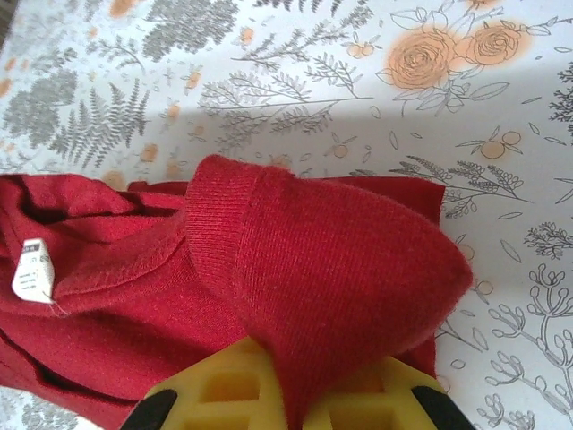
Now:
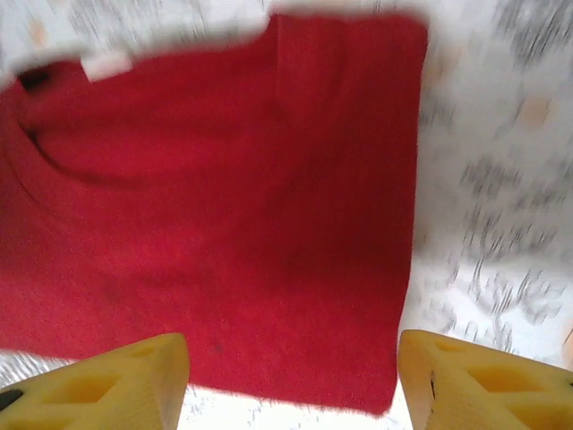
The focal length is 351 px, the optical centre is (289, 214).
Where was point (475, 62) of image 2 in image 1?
[535, 142]
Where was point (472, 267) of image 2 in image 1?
[538, 321]
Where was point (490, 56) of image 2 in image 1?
[548, 138]
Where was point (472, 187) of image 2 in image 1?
[535, 248]
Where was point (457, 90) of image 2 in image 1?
[519, 164]
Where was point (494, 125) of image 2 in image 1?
[555, 195]
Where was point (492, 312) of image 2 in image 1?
[562, 366]
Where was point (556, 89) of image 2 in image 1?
out of view
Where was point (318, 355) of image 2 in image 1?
hidden
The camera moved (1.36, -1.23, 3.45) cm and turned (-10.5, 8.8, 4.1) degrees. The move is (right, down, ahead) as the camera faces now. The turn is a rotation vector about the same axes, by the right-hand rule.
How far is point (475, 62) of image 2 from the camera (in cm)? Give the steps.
Match in image 1: (535, 142)
Lens distortion: small
Without the rotation = (535, 142) rotated by (10.5, -8.8, -4.1) degrees = (466, 66)
Parallax in x = 466 − 475 = -9 px, too small to triangulate
Depth by eye ≈ 15.7 cm
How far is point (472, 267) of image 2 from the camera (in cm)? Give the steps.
Match in image 1: (538, 321)
Lens distortion: small
Without the rotation = (538, 321) rotated by (10.5, -8.8, -4.1) degrees = (462, 234)
Parallax in y = 234 − 267 = -33 px
Pixels from centre = 234 − 214 = 20 px
Depth = (focal length × move down − pixels from centre × move ahead) ÷ parallax = (351 × (-1.23) − 20 × 3.45) ÷ (-33) = (-431.73 − 69) ÷ (-33) = -500.73 ÷ (-33) = 15.2 cm
